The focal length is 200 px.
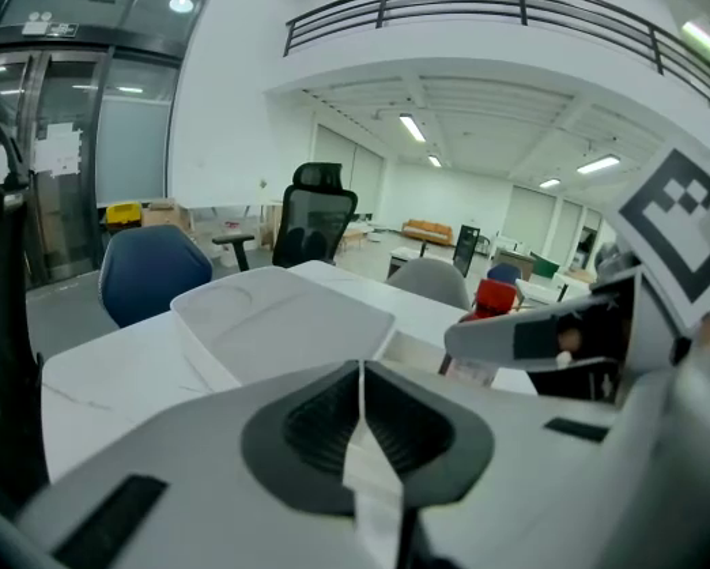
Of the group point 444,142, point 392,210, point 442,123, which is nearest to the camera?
point 442,123

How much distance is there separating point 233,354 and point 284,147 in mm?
3428

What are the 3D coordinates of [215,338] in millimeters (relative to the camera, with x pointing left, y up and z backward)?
(144, -58, -191)

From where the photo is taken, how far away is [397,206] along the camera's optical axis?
18.785ft

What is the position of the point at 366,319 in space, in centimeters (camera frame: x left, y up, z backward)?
(-1.5, -4.7, -27.4)

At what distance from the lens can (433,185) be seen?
5.08 meters

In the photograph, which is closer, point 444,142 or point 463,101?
point 463,101

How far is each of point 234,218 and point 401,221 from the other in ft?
15.72

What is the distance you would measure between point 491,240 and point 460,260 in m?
2.22

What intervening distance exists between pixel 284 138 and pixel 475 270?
4.52 metres

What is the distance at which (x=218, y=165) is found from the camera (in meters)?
2.02

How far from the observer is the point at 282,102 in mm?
2249

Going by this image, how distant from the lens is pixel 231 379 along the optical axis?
0.520 feet

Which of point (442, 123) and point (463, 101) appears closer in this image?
point (463, 101)

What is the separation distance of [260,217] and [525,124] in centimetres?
394.8

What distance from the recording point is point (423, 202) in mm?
5358

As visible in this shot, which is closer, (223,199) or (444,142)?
(223,199)

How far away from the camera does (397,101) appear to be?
2341mm

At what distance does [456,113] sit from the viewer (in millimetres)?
2156

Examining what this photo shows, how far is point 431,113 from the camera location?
2401mm

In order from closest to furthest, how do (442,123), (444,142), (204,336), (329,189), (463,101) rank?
1. (204,336)
2. (329,189)
3. (463,101)
4. (442,123)
5. (444,142)

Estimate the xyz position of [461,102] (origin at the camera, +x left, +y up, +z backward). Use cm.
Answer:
(-143.8, 241.8, -194.2)

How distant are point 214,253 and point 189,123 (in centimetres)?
155.5
